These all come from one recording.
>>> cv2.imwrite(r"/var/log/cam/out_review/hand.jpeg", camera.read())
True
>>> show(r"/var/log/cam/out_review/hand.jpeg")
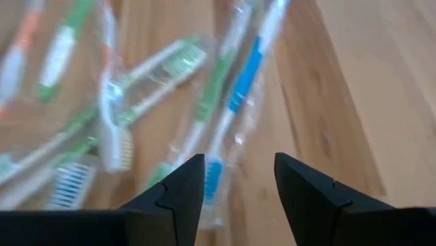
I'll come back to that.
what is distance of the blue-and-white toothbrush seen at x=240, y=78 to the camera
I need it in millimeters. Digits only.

159

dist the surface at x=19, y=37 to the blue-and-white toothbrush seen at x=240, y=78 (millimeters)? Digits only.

212

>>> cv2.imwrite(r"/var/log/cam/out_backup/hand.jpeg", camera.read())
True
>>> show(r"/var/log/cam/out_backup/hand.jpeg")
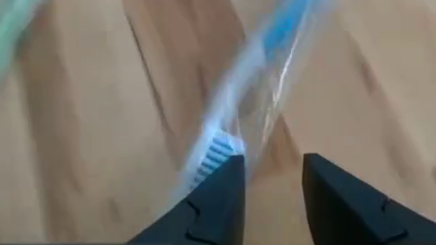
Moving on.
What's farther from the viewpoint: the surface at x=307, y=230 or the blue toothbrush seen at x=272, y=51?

blue toothbrush seen at x=272, y=51

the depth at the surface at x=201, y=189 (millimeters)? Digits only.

80

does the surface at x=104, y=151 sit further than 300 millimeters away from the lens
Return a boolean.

False

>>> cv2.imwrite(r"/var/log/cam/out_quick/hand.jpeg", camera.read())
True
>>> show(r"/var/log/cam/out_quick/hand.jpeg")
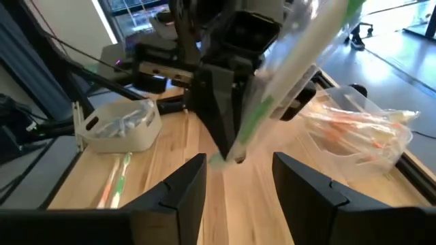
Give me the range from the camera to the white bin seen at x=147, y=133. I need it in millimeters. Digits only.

565

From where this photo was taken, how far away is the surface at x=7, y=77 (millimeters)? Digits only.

2144

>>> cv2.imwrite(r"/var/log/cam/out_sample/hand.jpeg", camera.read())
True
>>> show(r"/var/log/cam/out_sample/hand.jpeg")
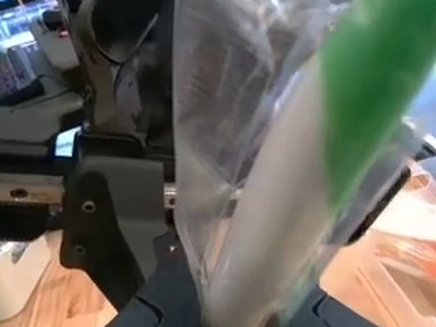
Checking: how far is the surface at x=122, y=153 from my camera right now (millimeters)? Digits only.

177

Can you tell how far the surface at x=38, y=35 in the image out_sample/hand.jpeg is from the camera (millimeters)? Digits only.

1156

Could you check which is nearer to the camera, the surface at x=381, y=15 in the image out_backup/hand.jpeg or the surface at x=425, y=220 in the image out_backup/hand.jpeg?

surface at x=425, y=220 in the image out_backup/hand.jpeg

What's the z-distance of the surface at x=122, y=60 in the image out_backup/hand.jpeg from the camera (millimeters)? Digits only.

146

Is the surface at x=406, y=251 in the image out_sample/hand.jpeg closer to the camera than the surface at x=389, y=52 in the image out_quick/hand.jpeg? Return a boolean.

True

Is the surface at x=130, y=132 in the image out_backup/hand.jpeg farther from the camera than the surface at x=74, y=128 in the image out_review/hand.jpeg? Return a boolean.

False

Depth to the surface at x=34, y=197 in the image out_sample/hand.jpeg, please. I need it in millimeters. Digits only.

176

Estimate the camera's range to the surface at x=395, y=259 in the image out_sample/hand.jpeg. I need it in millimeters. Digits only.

447

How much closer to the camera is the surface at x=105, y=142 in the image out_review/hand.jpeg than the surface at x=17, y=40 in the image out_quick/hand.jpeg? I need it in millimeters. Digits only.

2112

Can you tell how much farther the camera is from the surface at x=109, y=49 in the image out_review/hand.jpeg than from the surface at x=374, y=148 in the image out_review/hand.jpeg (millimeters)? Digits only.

52

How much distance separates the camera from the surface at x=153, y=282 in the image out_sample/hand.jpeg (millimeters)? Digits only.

79

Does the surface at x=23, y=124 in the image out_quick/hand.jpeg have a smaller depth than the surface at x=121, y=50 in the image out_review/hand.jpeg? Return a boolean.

False

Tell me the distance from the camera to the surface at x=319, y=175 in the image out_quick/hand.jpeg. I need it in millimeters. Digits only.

78

